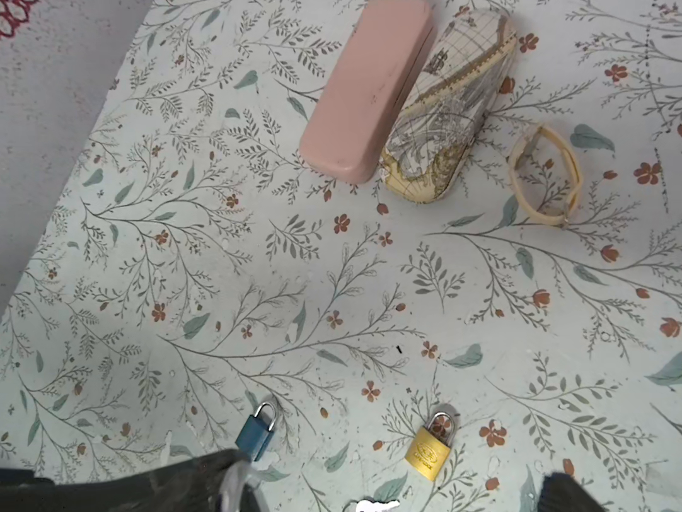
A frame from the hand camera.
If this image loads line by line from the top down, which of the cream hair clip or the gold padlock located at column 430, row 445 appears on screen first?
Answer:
The cream hair clip
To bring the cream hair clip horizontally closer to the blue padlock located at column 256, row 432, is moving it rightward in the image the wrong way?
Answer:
Yes
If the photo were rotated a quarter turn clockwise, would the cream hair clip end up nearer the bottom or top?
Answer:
Bottom
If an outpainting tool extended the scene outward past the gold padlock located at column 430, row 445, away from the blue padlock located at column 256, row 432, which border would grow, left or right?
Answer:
Right
